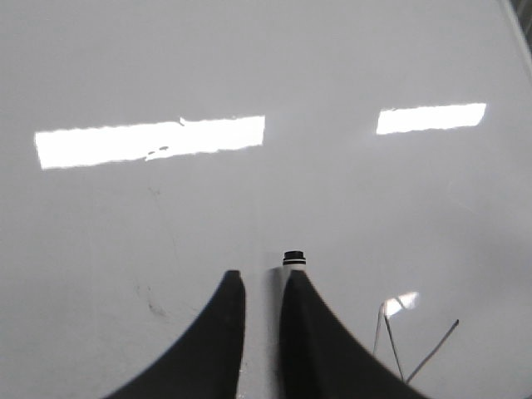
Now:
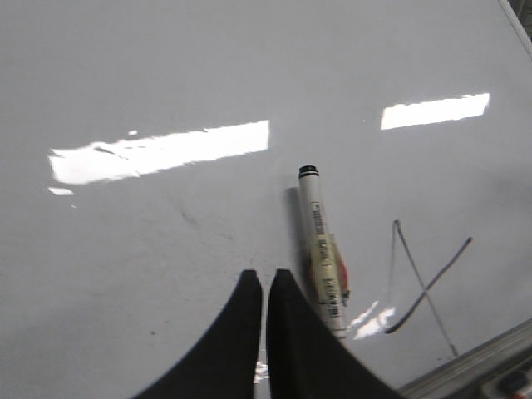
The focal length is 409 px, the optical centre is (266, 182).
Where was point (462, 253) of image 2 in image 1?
[448, 338]
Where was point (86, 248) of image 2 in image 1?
[36, 352]
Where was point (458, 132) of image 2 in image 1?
[456, 200]
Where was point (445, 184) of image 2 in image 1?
[438, 260]
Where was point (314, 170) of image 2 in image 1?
[301, 257]
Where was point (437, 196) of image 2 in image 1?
[428, 274]
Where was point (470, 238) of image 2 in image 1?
[458, 320]
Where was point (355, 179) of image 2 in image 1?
[344, 257]
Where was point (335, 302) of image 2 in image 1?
out of view
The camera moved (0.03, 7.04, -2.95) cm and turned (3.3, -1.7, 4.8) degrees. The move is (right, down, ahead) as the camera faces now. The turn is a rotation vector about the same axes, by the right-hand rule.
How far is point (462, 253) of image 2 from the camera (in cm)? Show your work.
Same point in image 1: (448, 338)
Lens distortion: small
With the camera's turn undone = (448, 338) rotated by (-3.3, 1.7, -4.8) degrees = (481, 351)
Shift in y = 351 - 253 = 98 px
Pixels from centre = 351 - 182 = 169 px
Depth = (focal length * move down - pixels from centre * move ahead) / shift = (409 * 7.04 - 169 * (-2.95)) / 98 = (2879.36 - (-498.55)) / 98 = 3377.91 / 98 = 34.5 cm
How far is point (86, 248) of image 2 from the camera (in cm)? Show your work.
Same point in image 1: (36, 352)
Lens distortion: small
With the camera's turn undone = (36, 352) rotated by (-3.3, 1.7, -4.8) degrees = (62, 396)
Shift in y = 396 - 248 = 148 px
Pixels from centre = 396 - 182 = 214 px
Depth = (focal length * move down - pixels from centre * move ahead) / shift = (409 * 7.04 - 214 * (-2.95)) / 148 = (2879.36 - (-631.3)) / 148 = 3510.66 / 148 = 23.7 cm
